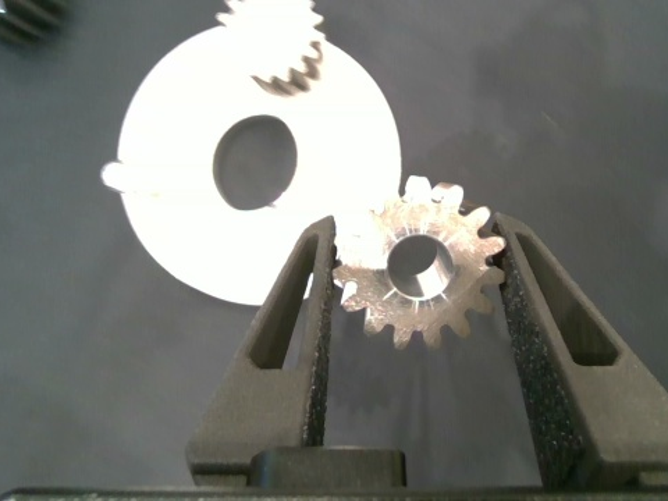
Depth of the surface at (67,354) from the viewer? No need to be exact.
0.25 m
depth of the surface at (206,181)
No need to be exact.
0.23 m
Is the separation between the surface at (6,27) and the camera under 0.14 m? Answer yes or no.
No
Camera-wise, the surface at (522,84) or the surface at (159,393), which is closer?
The surface at (522,84)
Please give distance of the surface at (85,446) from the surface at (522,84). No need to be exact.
0.29 m
